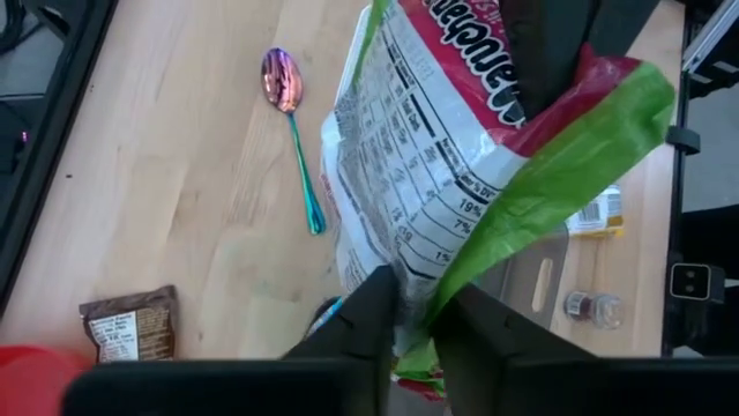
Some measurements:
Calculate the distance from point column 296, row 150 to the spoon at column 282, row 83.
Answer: 3in.
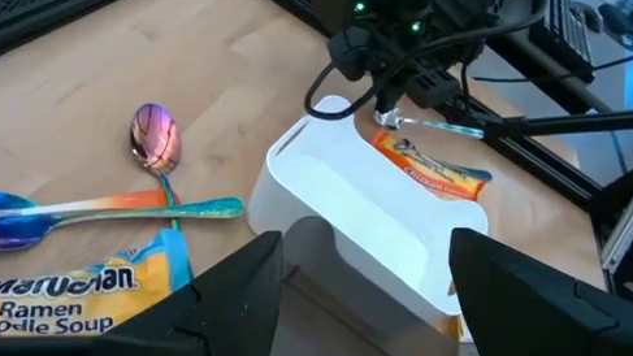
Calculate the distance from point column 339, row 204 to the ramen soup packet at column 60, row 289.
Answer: 10in.
